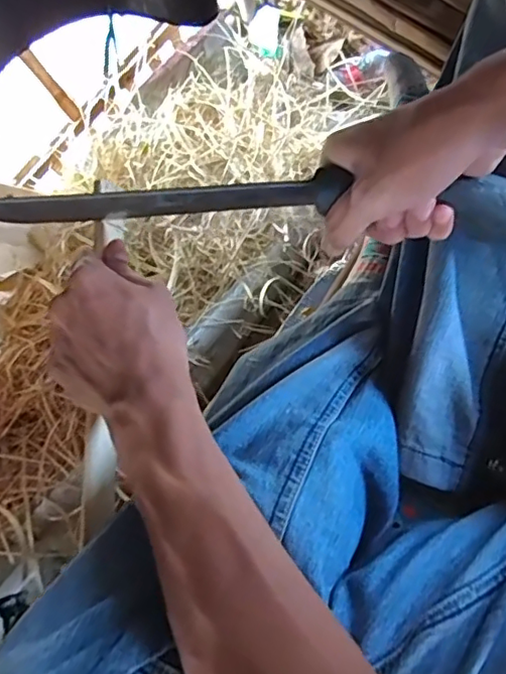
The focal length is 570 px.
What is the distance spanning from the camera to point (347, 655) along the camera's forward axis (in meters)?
0.289

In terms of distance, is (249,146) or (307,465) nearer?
(307,465)

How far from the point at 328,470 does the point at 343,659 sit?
0.110 meters

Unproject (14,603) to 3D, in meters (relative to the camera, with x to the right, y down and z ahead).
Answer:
(-0.334, 0.370, 0.873)

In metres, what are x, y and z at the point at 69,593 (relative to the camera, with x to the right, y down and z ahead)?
(-0.097, 0.135, 0.327)

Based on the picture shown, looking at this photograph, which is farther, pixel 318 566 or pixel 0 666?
pixel 318 566

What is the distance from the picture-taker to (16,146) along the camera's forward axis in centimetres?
133.2

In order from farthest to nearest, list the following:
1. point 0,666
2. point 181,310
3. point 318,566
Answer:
point 181,310 > point 318,566 > point 0,666

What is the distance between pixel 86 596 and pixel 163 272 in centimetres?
75.6

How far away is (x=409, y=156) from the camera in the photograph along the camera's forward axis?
299mm

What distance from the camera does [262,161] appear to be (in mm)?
1014

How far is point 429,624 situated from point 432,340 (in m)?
0.173

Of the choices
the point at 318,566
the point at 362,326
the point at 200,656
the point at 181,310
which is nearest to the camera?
the point at 200,656

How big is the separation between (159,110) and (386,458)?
2.821 feet

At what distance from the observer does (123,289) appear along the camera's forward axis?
38.2 centimetres

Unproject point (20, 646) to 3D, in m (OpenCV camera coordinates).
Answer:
(-0.116, 0.153, 0.314)

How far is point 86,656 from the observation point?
304 millimetres

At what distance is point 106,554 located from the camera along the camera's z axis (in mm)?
342

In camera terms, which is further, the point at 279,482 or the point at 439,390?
the point at 439,390

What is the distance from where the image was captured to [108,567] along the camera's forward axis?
336mm

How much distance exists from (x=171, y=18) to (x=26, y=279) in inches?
20.65

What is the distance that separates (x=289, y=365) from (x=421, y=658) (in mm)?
194

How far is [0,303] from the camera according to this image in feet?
3.259
